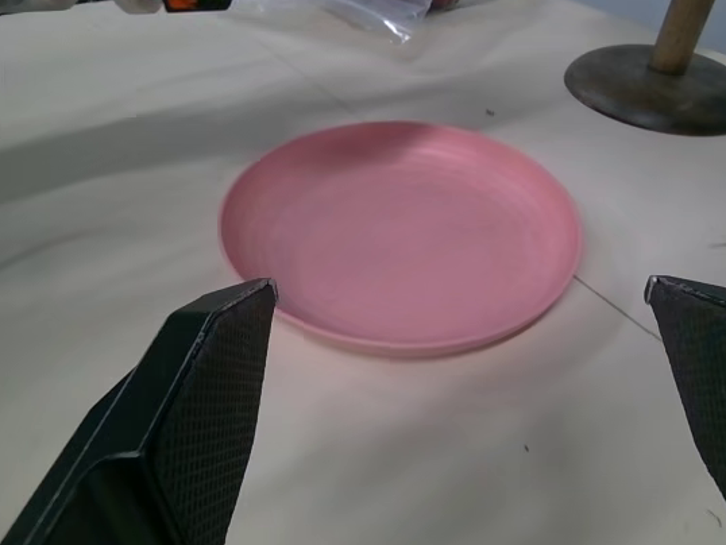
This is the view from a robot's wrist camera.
The point at <483, 296> appears at a camera distance of 264 mm.
From the look of it, the plate at pixel <401, 232> is 309 mm from the camera.
From the look of it, the point at <331, 316> is 255 mm from the camera.
